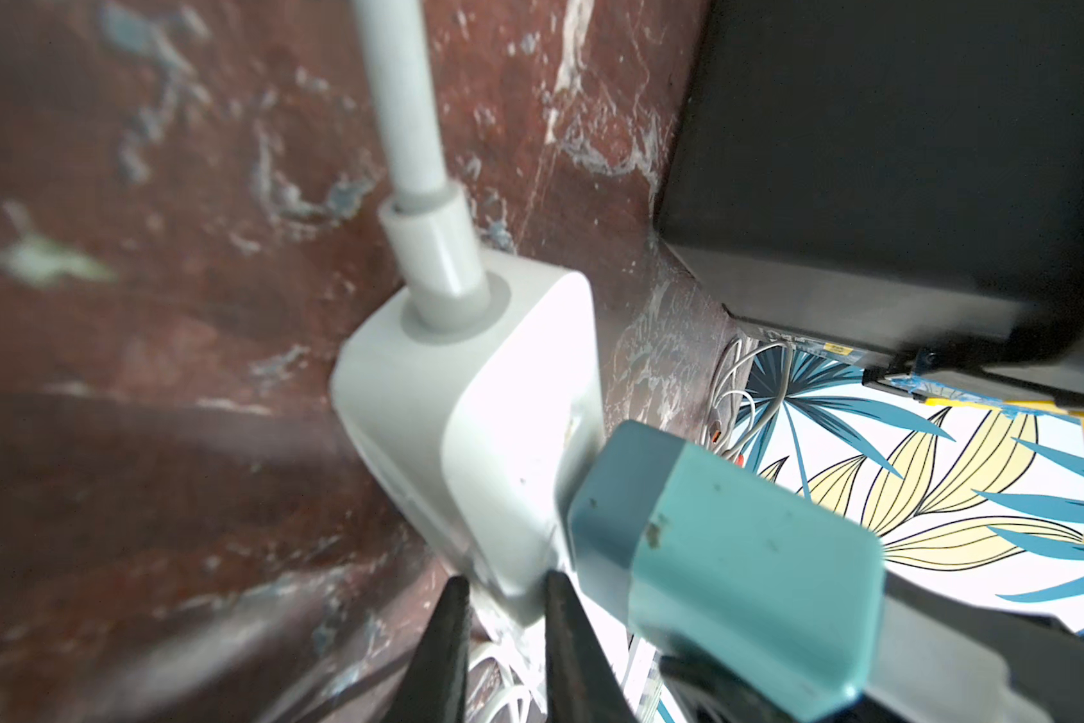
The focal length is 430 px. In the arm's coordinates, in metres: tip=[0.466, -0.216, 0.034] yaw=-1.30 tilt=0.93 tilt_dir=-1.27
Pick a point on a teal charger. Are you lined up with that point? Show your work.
Teal charger: at (730, 569)
Spot straight below the gripper: (504, 589)
Gap right in the image ~ 0.008 m
Gap up in the image ~ 0.027 m
Image right, in the arm's axes = (cos(yaw), sin(yaw)) = (cos(-1.30), sin(-1.30)) = (0.267, -0.964)
Image up, in the arm's axes = (-sin(yaw), cos(yaw)) = (0.964, 0.267)
Move = gap right * image right + gap up * image up = 0.008 * (0.267, -0.964) + 0.027 * (0.964, 0.267) = (0.028, -0.001) m
Target = tip + move = (0.466, -0.216) + (0.028, -0.001) = (0.494, -0.217) m
Length of the move = sqrt(0.028**2 + (-0.001)**2) = 0.028 m
Lined up (within 0.02 m)? 0.028 >= 0.02, so no
